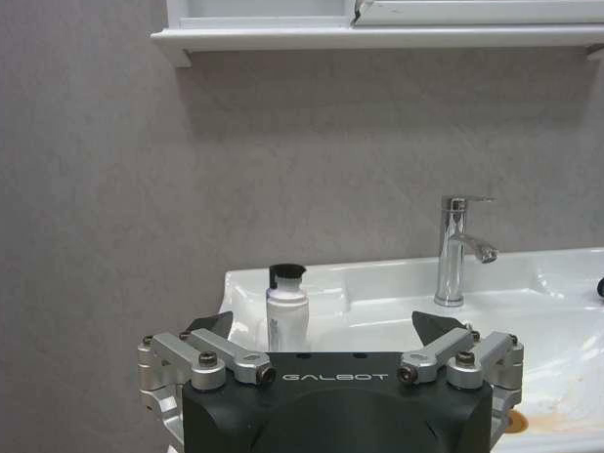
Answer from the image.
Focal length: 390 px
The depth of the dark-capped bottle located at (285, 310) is 0.36 meters.
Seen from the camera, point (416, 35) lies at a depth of 0.58 meters.
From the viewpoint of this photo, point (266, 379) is 0.13 meters away.
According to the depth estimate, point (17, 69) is 0.66 meters from the camera.
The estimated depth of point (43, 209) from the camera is 0.69 meters.
